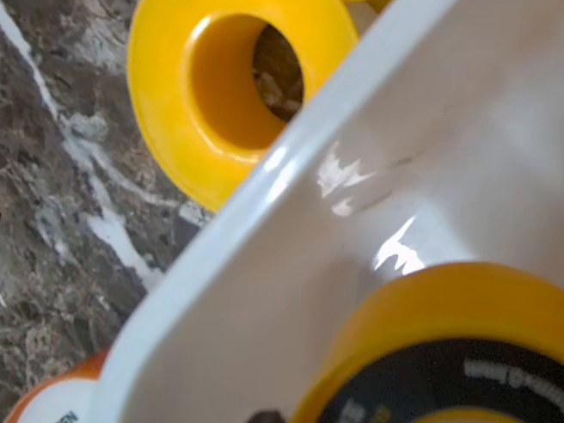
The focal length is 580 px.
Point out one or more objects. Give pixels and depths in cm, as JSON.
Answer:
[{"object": "black-ringed yellow spool", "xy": [445, 309], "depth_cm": 8.0}]

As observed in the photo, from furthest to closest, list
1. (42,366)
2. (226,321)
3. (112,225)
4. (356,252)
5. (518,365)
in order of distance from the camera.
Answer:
1. (42,366)
2. (112,225)
3. (356,252)
4. (226,321)
5. (518,365)

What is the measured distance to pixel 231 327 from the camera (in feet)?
0.37

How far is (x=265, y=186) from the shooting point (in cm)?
8.1

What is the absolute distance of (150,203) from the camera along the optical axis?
0.18 meters

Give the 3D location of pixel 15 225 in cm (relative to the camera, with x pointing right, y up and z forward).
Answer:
(-7.6, -0.1, 21.2)

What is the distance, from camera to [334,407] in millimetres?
87

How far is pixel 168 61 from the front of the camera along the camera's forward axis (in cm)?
13.5

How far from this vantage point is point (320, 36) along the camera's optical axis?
11.4cm

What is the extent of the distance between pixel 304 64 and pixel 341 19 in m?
0.01

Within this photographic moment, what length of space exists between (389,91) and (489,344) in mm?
34

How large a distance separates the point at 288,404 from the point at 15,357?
4.69 inches

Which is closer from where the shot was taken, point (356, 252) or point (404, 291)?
point (404, 291)

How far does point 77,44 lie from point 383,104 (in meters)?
0.13

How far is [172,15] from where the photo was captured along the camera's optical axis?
0.13 metres

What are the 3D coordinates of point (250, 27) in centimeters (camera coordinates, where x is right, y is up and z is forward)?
(-0.7, 4.0, 14.0)

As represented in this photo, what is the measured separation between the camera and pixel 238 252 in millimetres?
88

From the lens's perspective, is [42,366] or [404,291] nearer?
[404,291]
